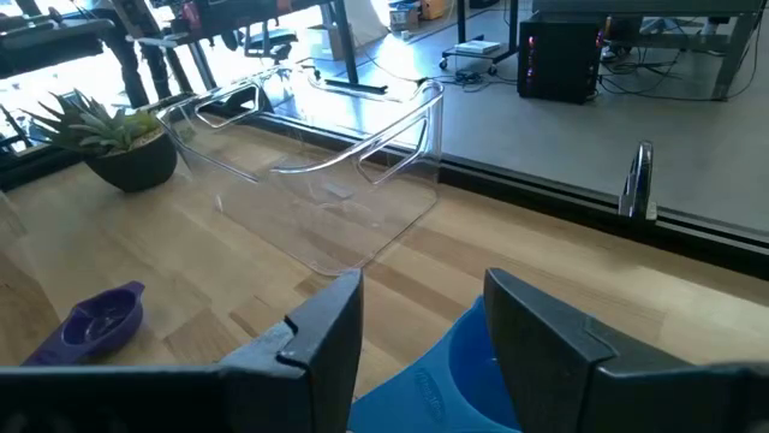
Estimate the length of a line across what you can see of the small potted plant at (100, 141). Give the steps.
Actual span ≈ 7.5 cm
Edges: (86, 164), (122, 110)
Apparent span = √((122 - 86)² + (164 - 110)²) = 65 px
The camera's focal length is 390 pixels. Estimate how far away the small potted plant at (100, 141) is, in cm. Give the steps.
Depth = focal length · actual span / apparent span = 390 · 7.5 / 65 = 45.0 cm
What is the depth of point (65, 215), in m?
0.461
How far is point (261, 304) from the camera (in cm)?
30.5
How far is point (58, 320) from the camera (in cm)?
31.9
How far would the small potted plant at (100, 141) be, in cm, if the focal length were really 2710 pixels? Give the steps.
Depth = focal length · actual span / apparent span = 2710 · 7.5 / 65 = 312.7 cm
